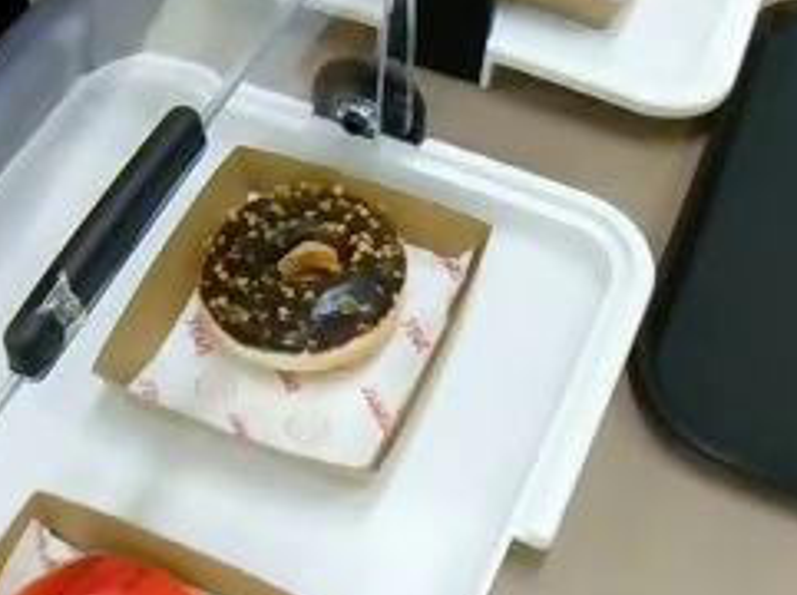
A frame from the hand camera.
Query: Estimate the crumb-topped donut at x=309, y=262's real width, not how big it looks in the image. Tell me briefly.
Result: To grasp the crumb-topped donut at x=309, y=262, the gripper must open about 0.088 metres.
